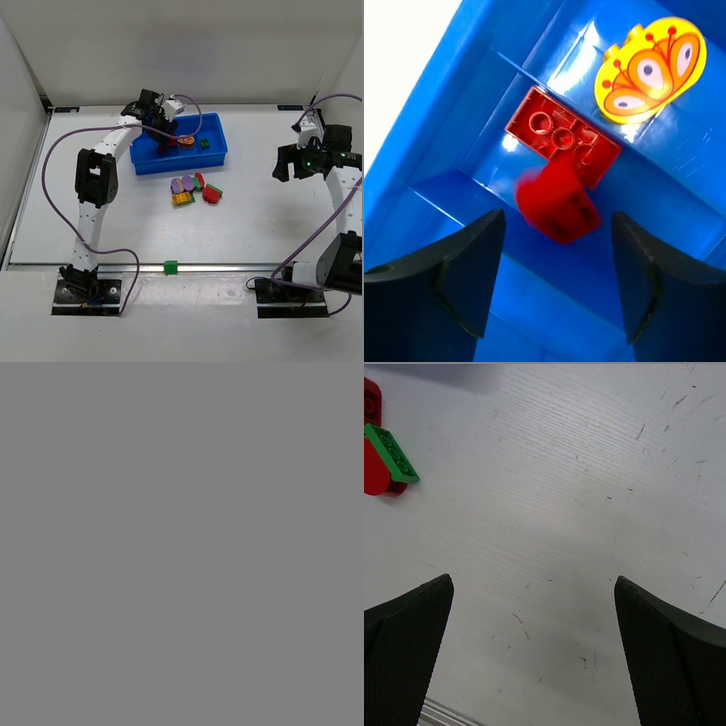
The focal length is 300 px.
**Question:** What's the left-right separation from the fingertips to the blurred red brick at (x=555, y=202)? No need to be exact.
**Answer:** The horizontal offset in the image from the tool tip to the blurred red brick at (x=555, y=202) is 2 millimeters left.

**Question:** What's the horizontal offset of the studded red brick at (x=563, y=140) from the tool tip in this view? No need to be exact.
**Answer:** Centering the tool tip on the studded red brick at (x=563, y=140) calls for a sideways translation of 2 millimeters right.

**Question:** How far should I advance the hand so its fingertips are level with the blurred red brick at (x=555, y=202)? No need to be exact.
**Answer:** The approach-axis offset between the TCP and the blurred red brick at (x=555, y=202) is 26 millimeters.

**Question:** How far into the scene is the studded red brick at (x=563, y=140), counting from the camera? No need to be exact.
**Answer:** In this image, the depth of the studded red brick at (x=563, y=140) is roughly 179 millimeters.

